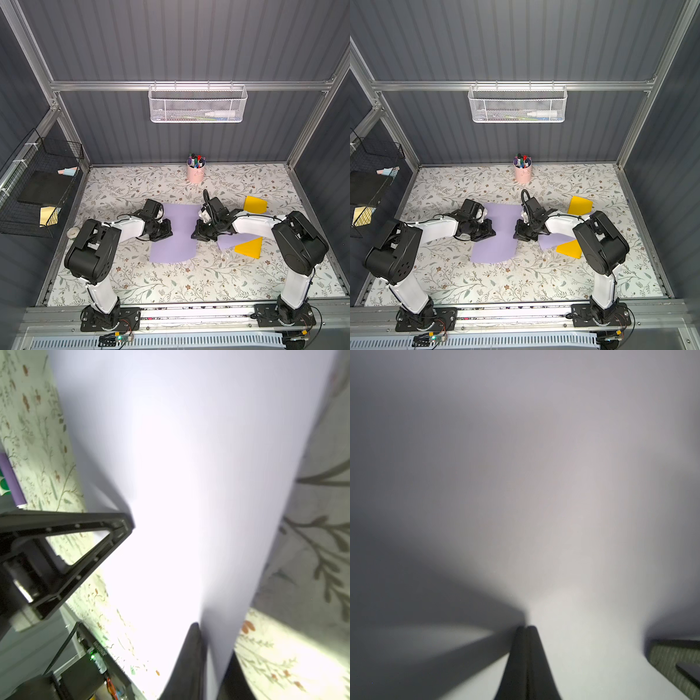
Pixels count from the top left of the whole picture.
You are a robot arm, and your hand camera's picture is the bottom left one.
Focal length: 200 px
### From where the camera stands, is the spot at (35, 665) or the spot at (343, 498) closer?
The spot at (343, 498) is in front.

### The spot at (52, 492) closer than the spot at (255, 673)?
no

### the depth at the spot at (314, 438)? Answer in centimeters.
Approximately 5.6 cm.

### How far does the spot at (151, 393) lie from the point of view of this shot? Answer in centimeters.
8.0 cm, roughly.

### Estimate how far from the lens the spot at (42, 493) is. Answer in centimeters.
32.6 cm, roughly.

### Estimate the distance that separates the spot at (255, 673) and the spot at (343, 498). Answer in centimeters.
Around 10.8 cm.

